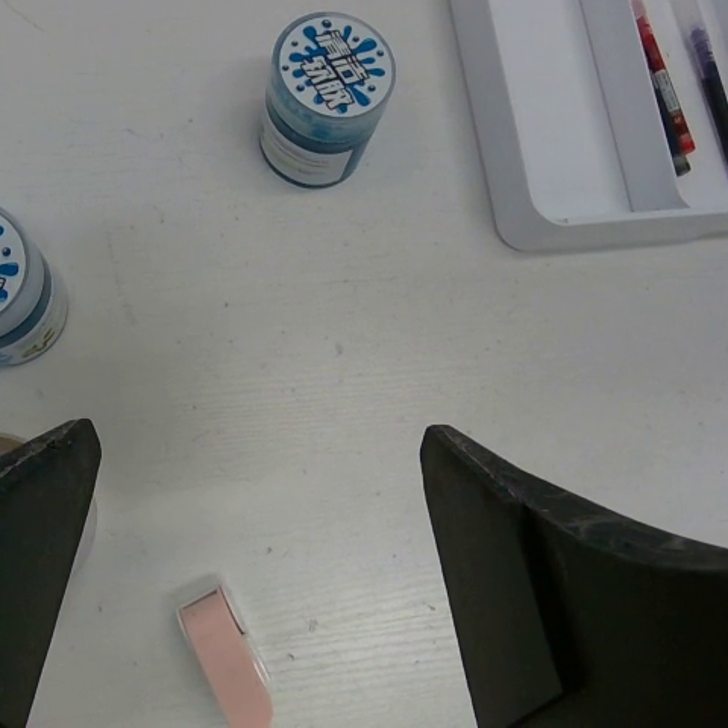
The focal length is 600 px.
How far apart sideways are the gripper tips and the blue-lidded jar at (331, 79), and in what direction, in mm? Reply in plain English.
The TCP must translate sideways to align with the blue-lidded jar at (331, 79), by 30 mm right.

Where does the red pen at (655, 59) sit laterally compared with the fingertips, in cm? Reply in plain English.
Relative to the jaws, the side-to-side position of the red pen at (655, 59) is 25.5 cm right.

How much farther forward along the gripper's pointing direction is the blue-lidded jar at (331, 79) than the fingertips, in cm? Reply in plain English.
In the pointing direction, the distance still to close between the jaws and the blue-lidded jar at (331, 79) is 21.9 cm.

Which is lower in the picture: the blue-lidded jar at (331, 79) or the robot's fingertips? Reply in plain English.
In the picture, the robot's fingertips appear lower than the blue-lidded jar at (331, 79).

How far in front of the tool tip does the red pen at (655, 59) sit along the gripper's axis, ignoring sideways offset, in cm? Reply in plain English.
In the pointing direction, the distance still to close between the jaws and the red pen at (655, 59) is 32.9 cm.

